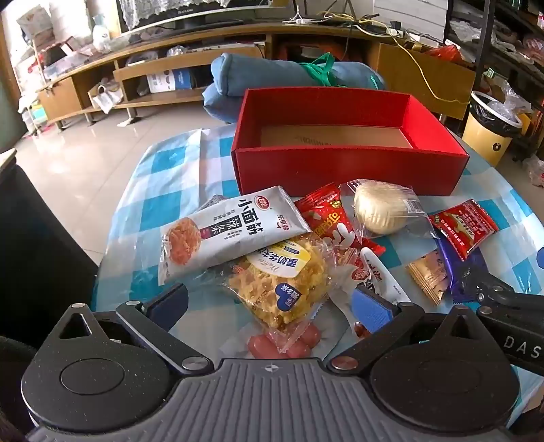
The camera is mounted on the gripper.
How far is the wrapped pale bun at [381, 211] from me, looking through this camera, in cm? I'd estimate 22.3 centimetres.
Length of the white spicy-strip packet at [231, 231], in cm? It measures roughly 13.5 centimetres.
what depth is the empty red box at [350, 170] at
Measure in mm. 262 millimetres or so.
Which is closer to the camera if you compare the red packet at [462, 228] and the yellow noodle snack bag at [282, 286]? The yellow noodle snack bag, I think.
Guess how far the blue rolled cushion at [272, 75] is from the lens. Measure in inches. It's 15.3 inches away.
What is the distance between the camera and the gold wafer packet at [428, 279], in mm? The gold wafer packet at [428, 279] sits about 210 millimetres away.
